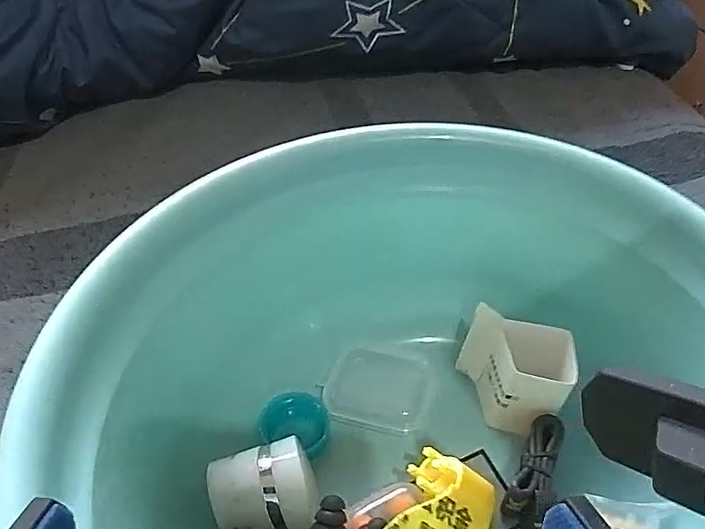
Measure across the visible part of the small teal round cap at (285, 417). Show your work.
Real size ≈ 2.9 cm
Edge pixels: (261, 411), (328, 429)
Apparent size = √((328 − 261)² + (429 − 411)²) = 69 px
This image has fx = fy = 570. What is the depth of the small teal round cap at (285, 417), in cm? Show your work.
Depth = focal length × real size / apparent size = 570 × 2.9 / 69 = 24.0 cm
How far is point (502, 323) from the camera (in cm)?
22.5
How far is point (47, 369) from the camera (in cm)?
15.8
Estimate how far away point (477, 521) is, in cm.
19.5
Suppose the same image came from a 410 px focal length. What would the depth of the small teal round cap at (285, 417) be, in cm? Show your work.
Depth = focal length × real size / apparent size = 410 × 2.9 / 69 = 17.2 cm
